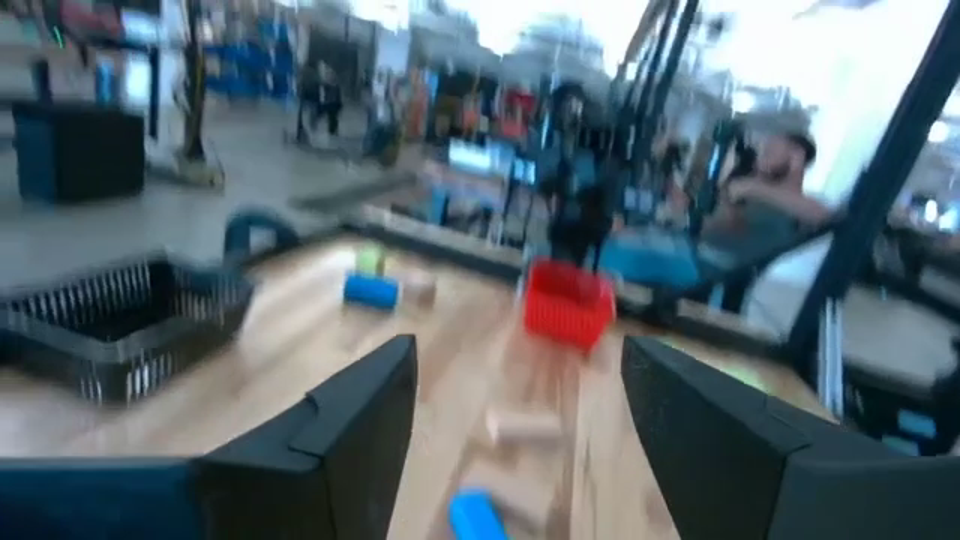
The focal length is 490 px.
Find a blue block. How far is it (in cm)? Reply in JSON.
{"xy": [371, 291], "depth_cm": 57.9}
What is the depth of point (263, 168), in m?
4.162
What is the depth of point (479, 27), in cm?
333.3
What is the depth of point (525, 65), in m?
3.241
